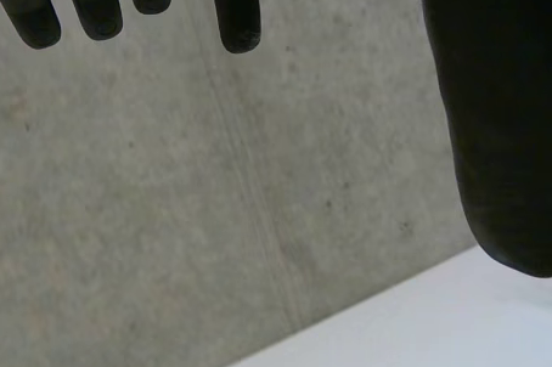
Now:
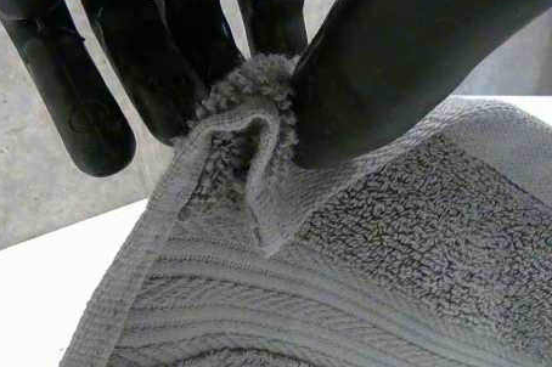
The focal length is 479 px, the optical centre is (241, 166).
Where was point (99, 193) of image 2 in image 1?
[245, 334]
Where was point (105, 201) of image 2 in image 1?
[251, 341]
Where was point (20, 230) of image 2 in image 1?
out of view
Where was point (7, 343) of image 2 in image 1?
out of view
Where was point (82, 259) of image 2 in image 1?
out of view
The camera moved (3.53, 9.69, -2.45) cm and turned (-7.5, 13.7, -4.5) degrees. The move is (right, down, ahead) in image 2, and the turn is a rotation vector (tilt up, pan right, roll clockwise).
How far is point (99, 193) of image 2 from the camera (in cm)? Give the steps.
Match in image 1: (245, 334)
Lens distortion: small
Corrected for the turn = (245, 334) rotated by (7.5, -13.7, 4.5) degrees = (120, 265)
Parallax in y = 265 - 193 = 72 px
Pixels from centre = 265 - 166 = 99 px
Depth = (focal length * move down - pixels from centre * move ahead) / parallax = (479 * 9.69 - 99 * (-2.45)) / 72 = (4641.51 - (-242.55)) / 72 = 4884.06 / 72 = 67.8 cm
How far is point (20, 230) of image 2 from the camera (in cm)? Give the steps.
Match in image 1: out of view, so can't triangulate
Estimated depth: about 62.2 cm
